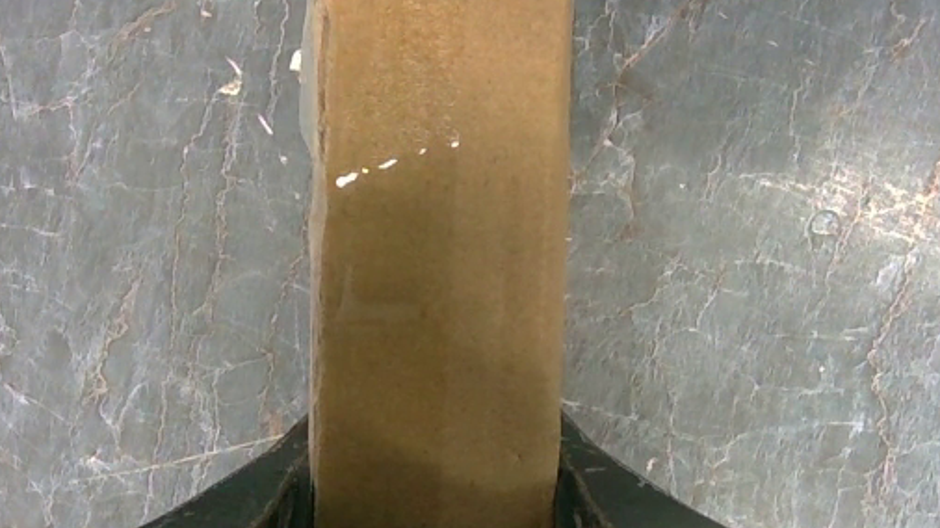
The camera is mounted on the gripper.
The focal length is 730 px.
how much do we shift the wrist sideways to center the fingers on the express box at (437, 240)
Use centimetres.
Right 0.1 cm.
